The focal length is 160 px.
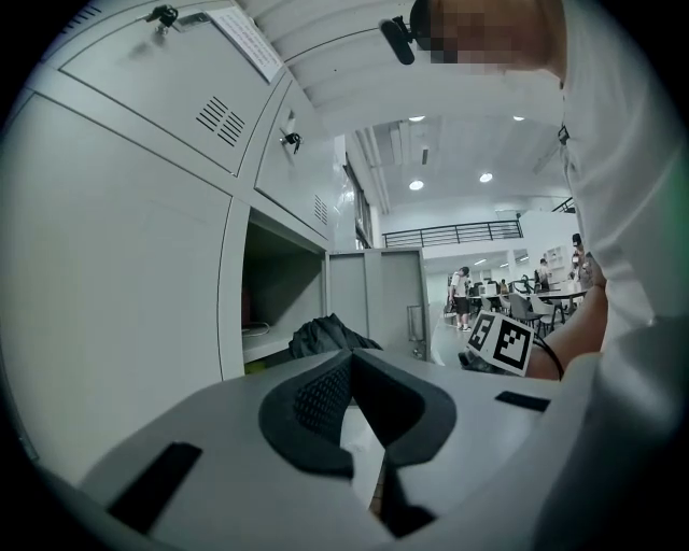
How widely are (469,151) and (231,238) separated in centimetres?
559.5

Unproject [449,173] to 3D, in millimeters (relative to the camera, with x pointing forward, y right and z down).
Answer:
(4061, 3178, -3091)

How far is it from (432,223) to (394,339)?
607.4cm

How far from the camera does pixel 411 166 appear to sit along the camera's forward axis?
13.194 ft

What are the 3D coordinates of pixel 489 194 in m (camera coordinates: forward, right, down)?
(4.481, 5.253, -2.931)

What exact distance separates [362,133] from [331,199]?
393.4 centimetres

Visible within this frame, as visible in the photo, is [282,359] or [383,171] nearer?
[282,359]

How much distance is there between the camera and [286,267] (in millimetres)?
523

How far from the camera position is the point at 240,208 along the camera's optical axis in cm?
18.5

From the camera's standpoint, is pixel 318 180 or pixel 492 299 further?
pixel 492 299

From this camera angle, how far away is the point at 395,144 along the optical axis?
3413 millimetres

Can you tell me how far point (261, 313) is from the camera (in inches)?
21.16

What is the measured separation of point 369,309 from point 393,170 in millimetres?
5182

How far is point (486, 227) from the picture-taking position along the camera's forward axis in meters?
4.649

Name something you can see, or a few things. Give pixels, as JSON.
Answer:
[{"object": "umbrella", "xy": [329, 334]}]

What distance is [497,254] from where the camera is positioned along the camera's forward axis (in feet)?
14.887

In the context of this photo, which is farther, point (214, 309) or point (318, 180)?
point (318, 180)

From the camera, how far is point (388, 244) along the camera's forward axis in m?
5.821
